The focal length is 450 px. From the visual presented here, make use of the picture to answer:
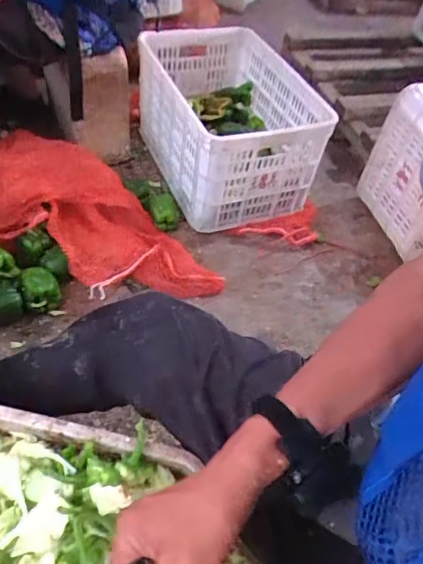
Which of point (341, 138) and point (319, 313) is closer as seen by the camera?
point (319, 313)

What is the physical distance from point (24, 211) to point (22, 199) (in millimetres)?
31

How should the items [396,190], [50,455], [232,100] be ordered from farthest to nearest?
1. [232,100]
2. [396,190]
3. [50,455]

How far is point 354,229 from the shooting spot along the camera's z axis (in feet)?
4.011

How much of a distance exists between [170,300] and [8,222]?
635 mm

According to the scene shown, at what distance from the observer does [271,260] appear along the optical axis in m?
1.129

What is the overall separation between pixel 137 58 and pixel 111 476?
3.529 feet

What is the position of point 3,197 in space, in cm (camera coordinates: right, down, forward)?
(-46.3, -18.9, 100.1)

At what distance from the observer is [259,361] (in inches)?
21.41

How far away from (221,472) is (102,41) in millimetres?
935

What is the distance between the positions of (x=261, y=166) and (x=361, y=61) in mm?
755

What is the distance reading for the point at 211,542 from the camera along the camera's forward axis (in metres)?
0.349

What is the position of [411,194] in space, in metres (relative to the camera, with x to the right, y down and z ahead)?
(0.495, -0.216, 1.114)

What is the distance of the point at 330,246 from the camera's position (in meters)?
1.180

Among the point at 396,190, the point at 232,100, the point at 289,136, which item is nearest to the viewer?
the point at 289,136

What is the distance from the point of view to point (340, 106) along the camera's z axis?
1367 mm

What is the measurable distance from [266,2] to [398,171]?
125.8cm

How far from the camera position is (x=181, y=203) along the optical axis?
1.213 metres

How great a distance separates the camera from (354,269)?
1131mm

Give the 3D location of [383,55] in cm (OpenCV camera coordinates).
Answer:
(59.4, -78.4, 155.8)

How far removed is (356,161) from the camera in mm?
1384

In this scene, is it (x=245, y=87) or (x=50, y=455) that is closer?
(x=50, y=455)

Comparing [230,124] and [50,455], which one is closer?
[50,455]
